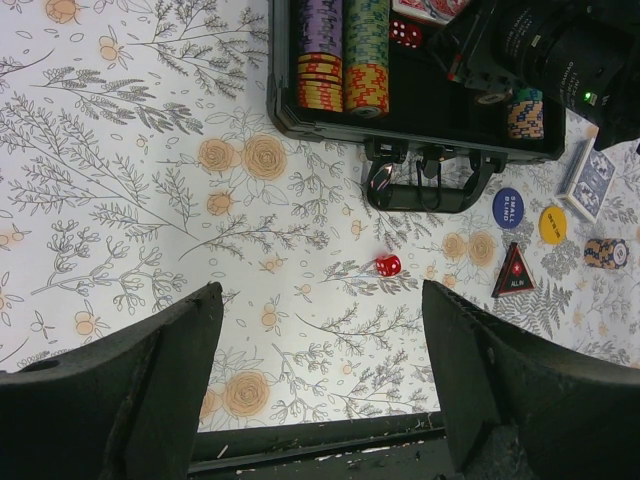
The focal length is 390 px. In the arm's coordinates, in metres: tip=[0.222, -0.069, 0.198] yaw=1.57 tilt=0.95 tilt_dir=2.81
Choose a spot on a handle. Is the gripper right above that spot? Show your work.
Handle: at (390, 197)
Where the gripper would land: (228, 267)
Gap right in the picture ≈ 0.145 m
Gap up in the picture ≈ 0.062 m
Picture right, in the arm's axes = (cos(yaw), sin(yaw)) = (cos(1.57), sin(1.57)) = (0.001, 1.000)
Picture up, in the arm's axes = (-sin(yaw), cos(yaw)) = (-1.000, 0.001)
Move = gap right · picture right + gap up · picture up = 0.145 · (0.001, 1.000) + 0.062 · (-1.000, 0.001) = (-0.062, 0.145) m
Target = tip + move = (0.222, -0.069) + (-0.062, 0.145) = (0.160, 0.076) m
Length of the move = √((-0.062)² + 0.145²) = 0.158 m
Lined up (within 0.02 m)? 0.158 ≥ 0.02, so no
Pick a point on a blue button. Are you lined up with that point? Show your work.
Blue button: at (507, 202)
Where the gripper would land: (228, 267)
Gap right in the picture ≈ 0.318 m
Gap up in the picture ≈ 0.067 m
Picture right, in the arm's axes = (cos(yaw), sin(yaw)) = (cos(1.57), sin(1.57)) = (0.001, 1.000)
Picture up, in the arm's axes = (-sin(yaw), cos(yaw)) = (-1.000, 0.001)
Move = gap right · picture right + gap up · picture up = 0.318 · (0.001, 1.000) + 0.067 · (-1.000, 0.001) = (-0.067, 0.318) m
Target = tip + move = (0.222, -0.069) + (-0.067, 0.318) = (0.155, 0.249) m
Length of the move = √((-0.067)² + 0.318²) = 0.325 m
Lined up (within 0.02 m)? 0.325 ≥ 0.02, so no
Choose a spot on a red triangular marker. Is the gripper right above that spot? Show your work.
Red triangular marker: at (514, 280)
Where the gripper would land: (228, 267)
Gap right in the picture ≈ 0.326 m
Gap up in the picture ≈ -0.024 m
Picture right, in the arm's axes = (cos(yaw), sin(yaw)) = (cos(1.57), sin(1.57)) = (0.001, 1.000)
Picture up, in the arm's axes = (-sin(yaw), cos(yaw)) = (-1.000, 0.001)
Move = gap right · picture right + gap up · picture up = 0.326 · (0.001, 1.000) + (-0.024) · (-1.000, 0.001) = (0.024, 0.326) m
Target = tip + move = (0.222, -0.069) + (0.024, 0.326) = (0.246, 0.257) m
Length of the move = √(0.024² + 0.326²) = 0.327 m
Lined up (within 0.02 m)? 0.327 ≥ 0.02, so no
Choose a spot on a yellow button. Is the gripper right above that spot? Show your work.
Yellow button: at (554, 219)
Where the gripper would land: (228, 267)
Gap right in the picture ≈ 0.402 m
Gap up in the picture ≈ 0.049 m
Picture right, in the arm's axes = (cos(yaw), sin(yaw)) = (cos(1.57), sin(1.57)) = (0.001, 1.000)
Picture up, in the arm's axes = (-sin(yaw), cos(yaw)) = (-1.000, 0.001)
Move = gap right · picture right + gap up · picture up = 0.402 · (0.001, 1.000) + 0.049 · (-1.000, 0.001) = (-0.049, 0.402) m
Target = tip + move = (0.222, -0.069) + (-0.049, 0.402) = (0.173, 0.333) m
Length of the move = √((-0.049)² + 0.402²) = 0.405 m
Lined up (within 0.02 m)? 0.405 ≥ 0.02, so no
